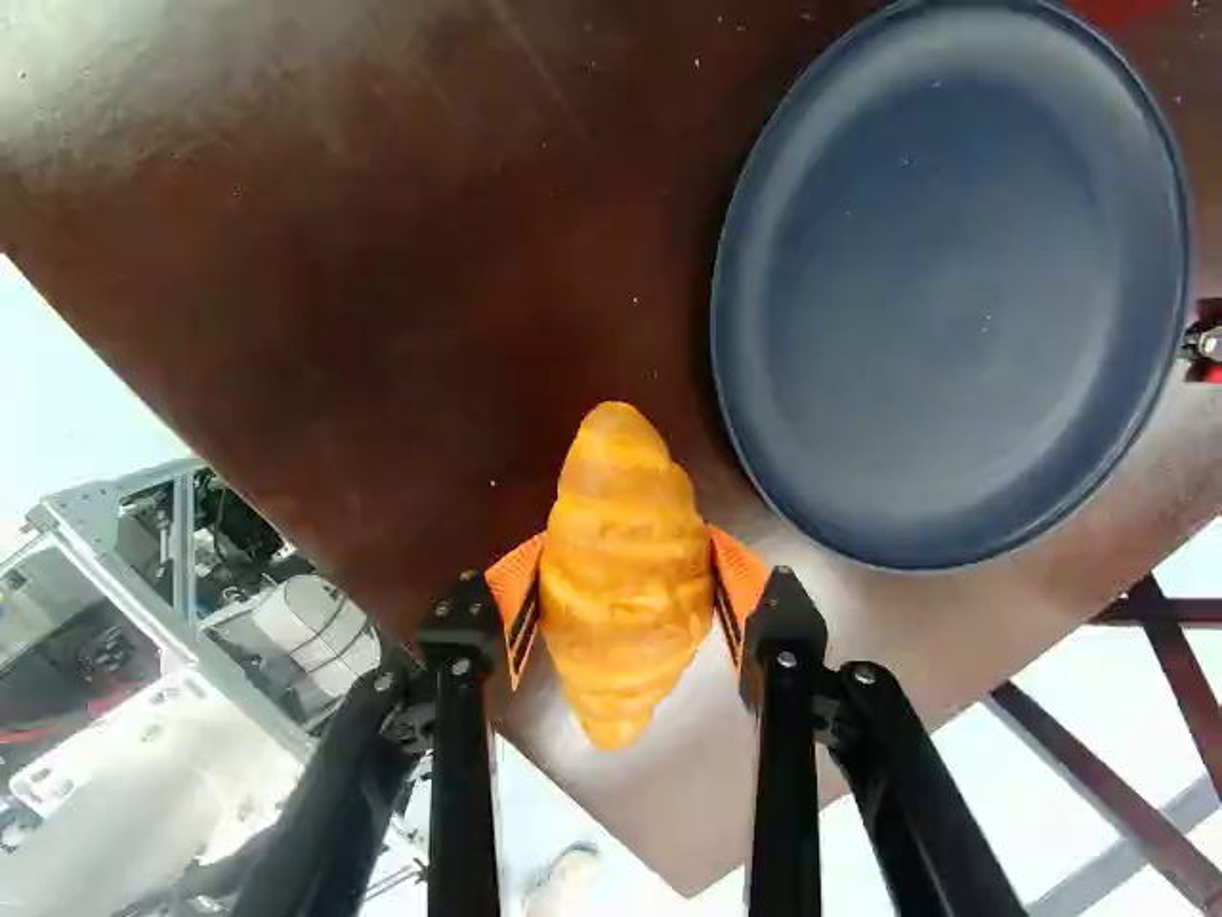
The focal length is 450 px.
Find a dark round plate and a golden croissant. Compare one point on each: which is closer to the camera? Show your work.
Dark round plate: at (951, 276), depth ≈ 22.1 cm
Golden croissant: at (625, 574), depth ≈ 15.1 cm
Comparison: 15.1 < 22.1
Closer: golden croissant
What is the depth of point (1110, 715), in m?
1.317
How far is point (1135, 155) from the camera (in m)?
0.207
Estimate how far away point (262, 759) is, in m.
0.440
